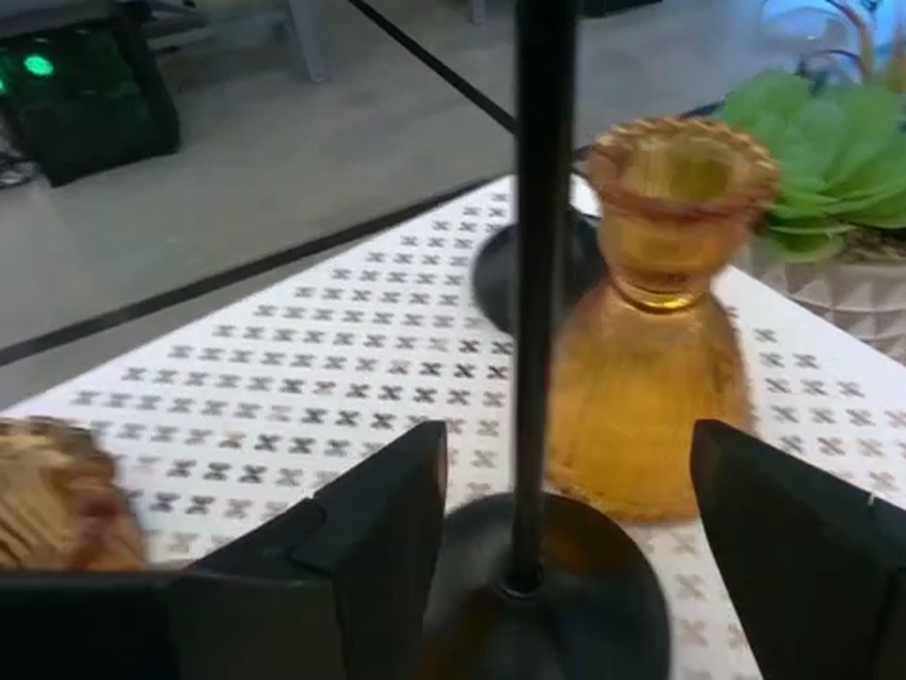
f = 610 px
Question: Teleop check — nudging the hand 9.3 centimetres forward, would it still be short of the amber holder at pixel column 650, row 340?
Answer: No

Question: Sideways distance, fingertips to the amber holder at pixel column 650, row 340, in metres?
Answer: Right: 0.022 metres

